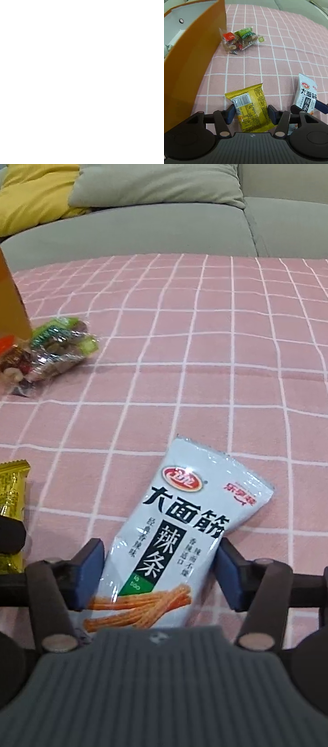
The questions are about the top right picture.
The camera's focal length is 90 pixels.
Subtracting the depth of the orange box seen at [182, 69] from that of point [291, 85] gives 8.1cm.
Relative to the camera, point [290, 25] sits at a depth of 29.5cm.
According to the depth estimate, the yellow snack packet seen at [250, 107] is 14.3cm from the camera.
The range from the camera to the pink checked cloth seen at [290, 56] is 23.1cm.
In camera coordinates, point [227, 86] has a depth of 19.2cm.
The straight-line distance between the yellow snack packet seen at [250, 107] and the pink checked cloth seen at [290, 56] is 17.9cm.
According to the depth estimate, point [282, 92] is 19.4cm from the camera.
